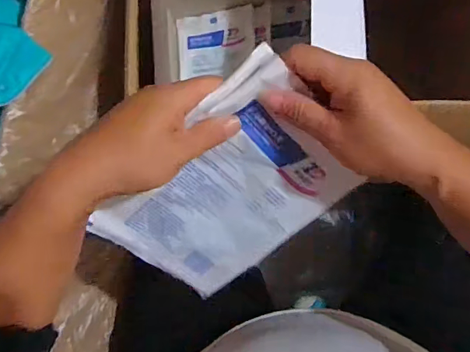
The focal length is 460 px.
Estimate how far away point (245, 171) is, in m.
0.34
